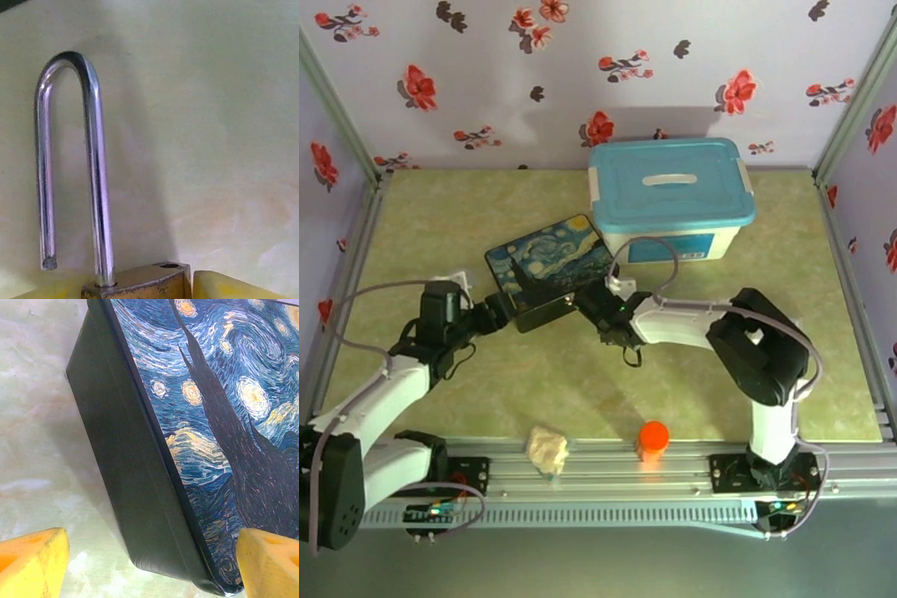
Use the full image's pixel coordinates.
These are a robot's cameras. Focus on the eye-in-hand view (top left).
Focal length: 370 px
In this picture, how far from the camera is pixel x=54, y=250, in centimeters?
9.5 centimeters
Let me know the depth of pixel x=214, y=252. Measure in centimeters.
10.0 centimeters
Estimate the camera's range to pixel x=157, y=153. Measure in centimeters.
10.0 centimeters
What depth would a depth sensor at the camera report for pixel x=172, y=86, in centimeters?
10.2 centimeters
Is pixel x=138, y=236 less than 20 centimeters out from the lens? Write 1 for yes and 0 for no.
1
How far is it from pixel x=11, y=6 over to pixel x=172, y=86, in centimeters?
4.8 centimeters
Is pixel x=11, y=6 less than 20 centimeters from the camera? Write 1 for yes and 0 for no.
1
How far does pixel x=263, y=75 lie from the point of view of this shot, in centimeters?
10.5 centimeters
